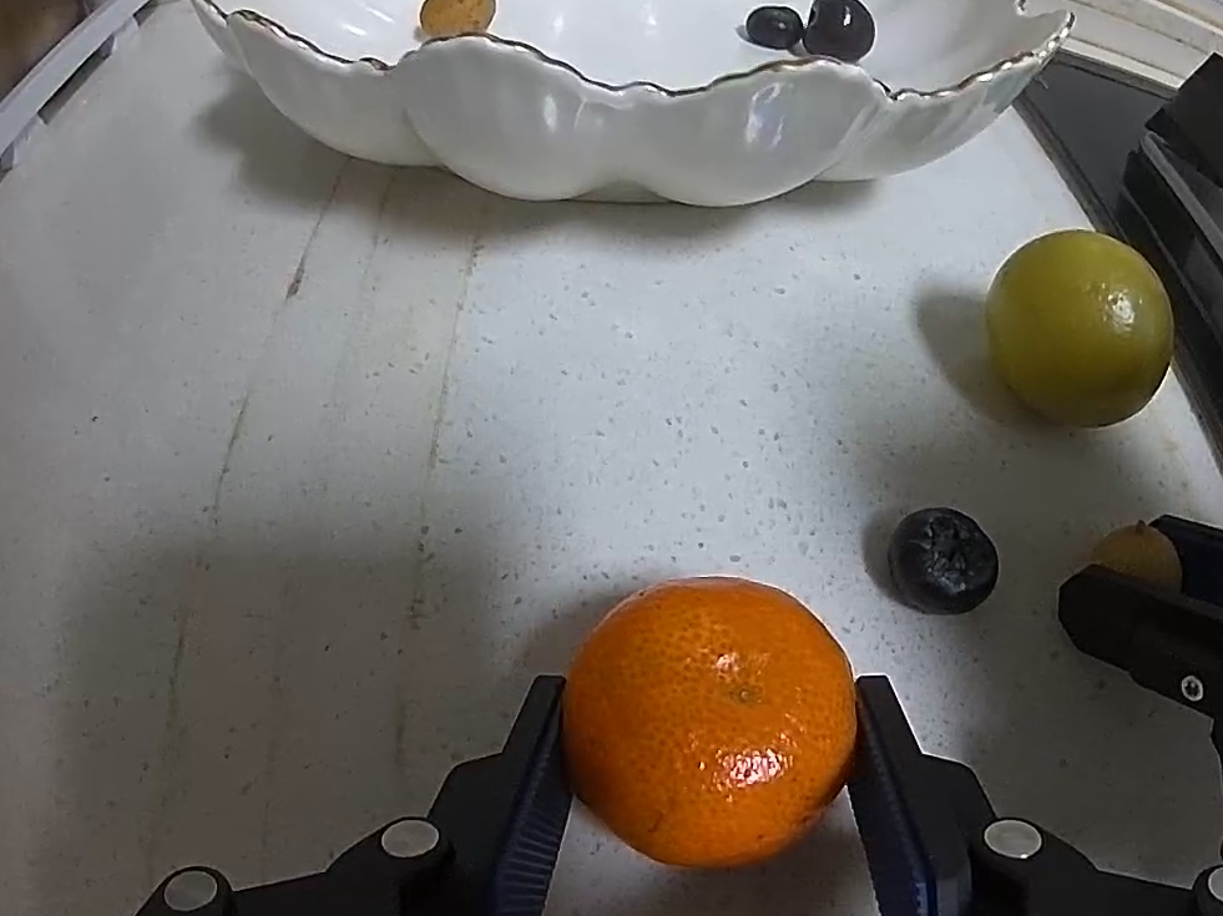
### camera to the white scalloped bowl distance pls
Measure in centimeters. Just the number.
14.3

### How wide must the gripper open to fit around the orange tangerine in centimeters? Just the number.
4.1

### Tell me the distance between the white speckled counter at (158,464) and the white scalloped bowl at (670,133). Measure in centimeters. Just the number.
13.5

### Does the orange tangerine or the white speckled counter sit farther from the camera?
white speckled counter

